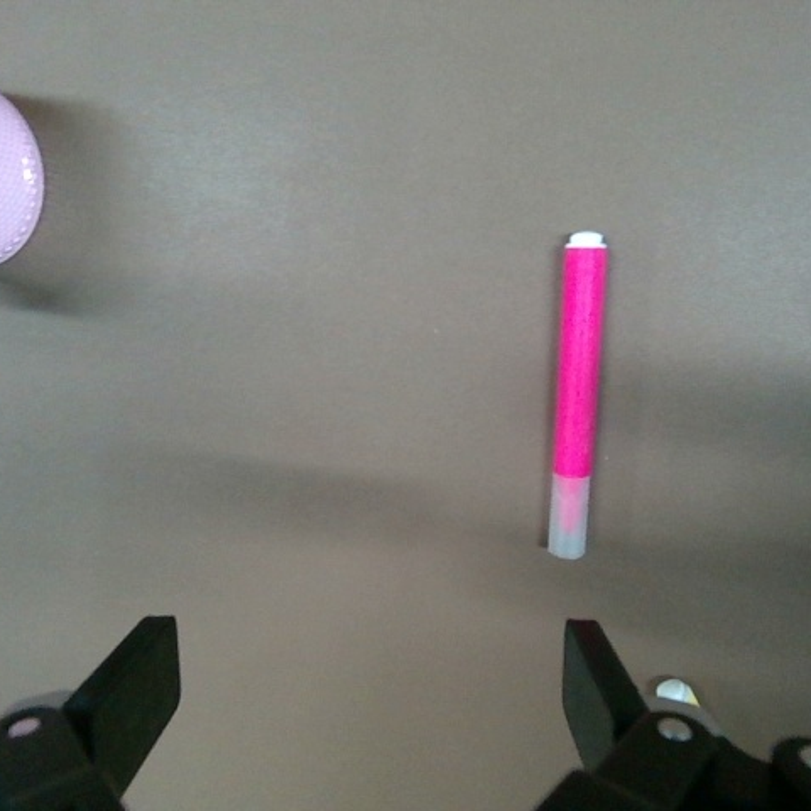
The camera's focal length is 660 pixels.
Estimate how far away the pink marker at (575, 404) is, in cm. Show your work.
Physical size ≈ 13.4 cm
Edge pixels: (566, 558), (587, 231)
Apparent size = √((587 - 566)² + (558 - 231)²) = 328 px
Depth = focal length × physical size / apparent size = 660 × 13.4 / 328 = 27.0 cm
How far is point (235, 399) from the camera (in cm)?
29.2
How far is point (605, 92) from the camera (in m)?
0.25
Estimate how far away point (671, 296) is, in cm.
25.8
